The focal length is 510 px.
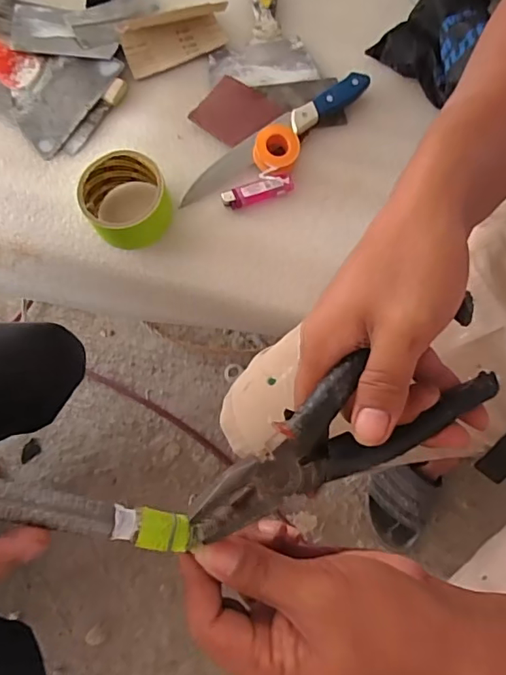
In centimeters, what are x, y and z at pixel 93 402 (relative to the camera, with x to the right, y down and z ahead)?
(-31.0, 12.7, 98.7)

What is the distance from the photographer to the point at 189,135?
0.58m

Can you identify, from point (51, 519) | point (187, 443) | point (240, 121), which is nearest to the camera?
point (51, 519)

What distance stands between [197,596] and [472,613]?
0.14 m

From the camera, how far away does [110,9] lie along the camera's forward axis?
2.054 ft

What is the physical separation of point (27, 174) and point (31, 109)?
8.0 cm

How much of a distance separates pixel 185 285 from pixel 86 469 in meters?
0.57

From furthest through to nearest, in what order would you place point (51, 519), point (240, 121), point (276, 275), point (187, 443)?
1. point (187, 443)
2. point (240, 121)
3. point (276, 275)
4. point (51, 519)

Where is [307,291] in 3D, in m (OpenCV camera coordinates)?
(0.056, -0.047, 0.520)

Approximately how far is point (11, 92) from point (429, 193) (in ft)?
1.77

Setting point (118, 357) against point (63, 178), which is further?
point (118, 357)

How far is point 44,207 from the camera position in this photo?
553mm

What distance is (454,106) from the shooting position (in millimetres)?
288

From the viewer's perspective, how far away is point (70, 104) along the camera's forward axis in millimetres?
584

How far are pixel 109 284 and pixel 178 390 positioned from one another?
44.4 centimetres

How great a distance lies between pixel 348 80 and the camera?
22.93 inches

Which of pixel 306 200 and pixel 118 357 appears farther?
pixel 118 357

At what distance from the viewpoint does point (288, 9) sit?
62.7cm

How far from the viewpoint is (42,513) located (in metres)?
0.22

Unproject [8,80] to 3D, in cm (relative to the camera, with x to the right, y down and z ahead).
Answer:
(-27.9, -29.3, 57.8)

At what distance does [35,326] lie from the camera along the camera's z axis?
75.7cm

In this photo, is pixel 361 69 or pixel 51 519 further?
pixel 361 69

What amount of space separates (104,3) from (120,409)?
0.66m
